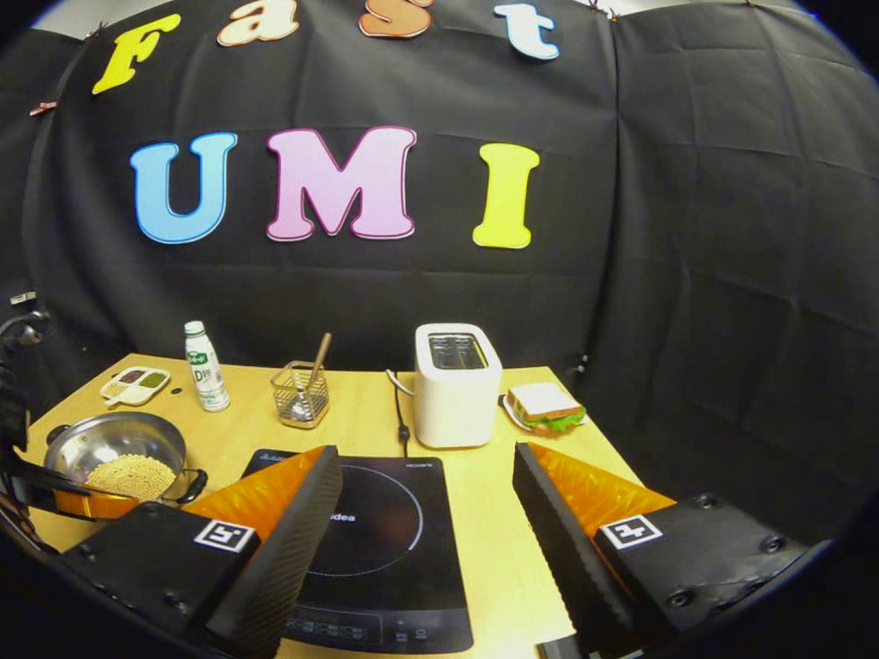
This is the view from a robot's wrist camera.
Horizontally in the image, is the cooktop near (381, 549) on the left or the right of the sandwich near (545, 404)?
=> Left
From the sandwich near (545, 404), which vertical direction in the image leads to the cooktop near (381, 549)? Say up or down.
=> Down
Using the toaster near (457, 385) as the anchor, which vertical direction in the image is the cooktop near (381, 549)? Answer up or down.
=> Down
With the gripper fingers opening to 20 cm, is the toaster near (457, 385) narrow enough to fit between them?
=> Yes
